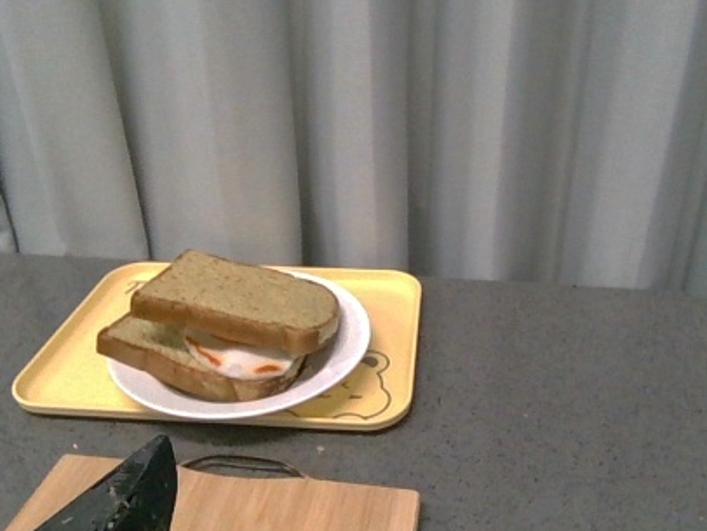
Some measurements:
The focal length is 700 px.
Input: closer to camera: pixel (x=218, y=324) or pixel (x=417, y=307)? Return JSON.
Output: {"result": "pixel (x=218, y=324)"}
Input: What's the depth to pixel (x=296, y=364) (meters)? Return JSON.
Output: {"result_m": 0.518}
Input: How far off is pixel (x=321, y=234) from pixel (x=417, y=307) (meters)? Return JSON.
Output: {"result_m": 0.145}
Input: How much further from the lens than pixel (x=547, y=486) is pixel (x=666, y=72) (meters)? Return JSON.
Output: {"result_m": 0.142}
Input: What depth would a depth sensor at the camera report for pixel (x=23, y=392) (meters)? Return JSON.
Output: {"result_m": 0.552}
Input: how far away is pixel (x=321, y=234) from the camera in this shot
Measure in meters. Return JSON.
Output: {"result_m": 0.734}
